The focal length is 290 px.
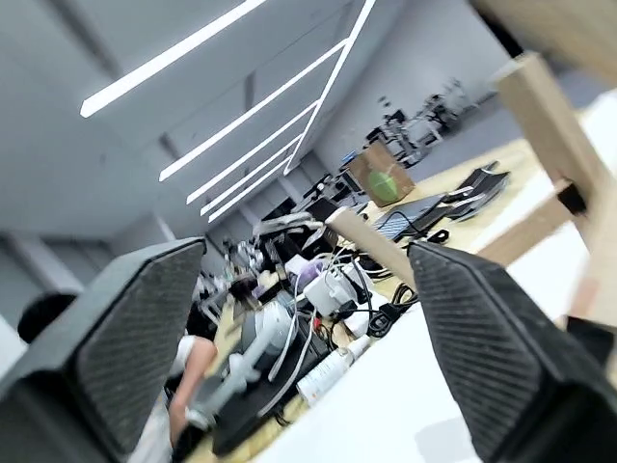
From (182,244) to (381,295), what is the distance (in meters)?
0.63

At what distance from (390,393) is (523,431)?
376 millimetres

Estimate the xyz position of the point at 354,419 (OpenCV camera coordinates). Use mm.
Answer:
(62, 235, 382)

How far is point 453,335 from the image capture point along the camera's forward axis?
71mm

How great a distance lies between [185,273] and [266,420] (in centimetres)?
54.1

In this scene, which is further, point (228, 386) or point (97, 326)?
point (228, 386)

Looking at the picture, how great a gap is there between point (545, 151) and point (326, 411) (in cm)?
41.1

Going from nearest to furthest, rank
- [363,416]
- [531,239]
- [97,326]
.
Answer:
[97,326] < [531,239] < [363,416]

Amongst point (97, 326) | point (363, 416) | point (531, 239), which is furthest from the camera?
point (363, 416)

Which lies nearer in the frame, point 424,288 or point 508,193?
point 424,288

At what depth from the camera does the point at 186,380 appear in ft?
3.08

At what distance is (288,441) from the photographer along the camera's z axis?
424 millimetres

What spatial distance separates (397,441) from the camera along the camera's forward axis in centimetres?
31.3

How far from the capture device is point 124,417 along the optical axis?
6.1 cm

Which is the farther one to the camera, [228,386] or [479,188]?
[479,188]

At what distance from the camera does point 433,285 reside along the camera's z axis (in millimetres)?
81

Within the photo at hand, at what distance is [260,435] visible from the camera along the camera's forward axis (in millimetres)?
495

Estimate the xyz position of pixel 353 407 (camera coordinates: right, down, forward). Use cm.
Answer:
(6.4, 23.1, 40.0)

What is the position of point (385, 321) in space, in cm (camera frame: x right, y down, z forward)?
(14.1, 14.9, 52.4)

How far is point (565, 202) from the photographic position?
8.73 inches

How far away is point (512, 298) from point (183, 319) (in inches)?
3.16

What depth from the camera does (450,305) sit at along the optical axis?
7.2 centimetres

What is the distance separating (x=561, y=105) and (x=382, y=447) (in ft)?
1.17
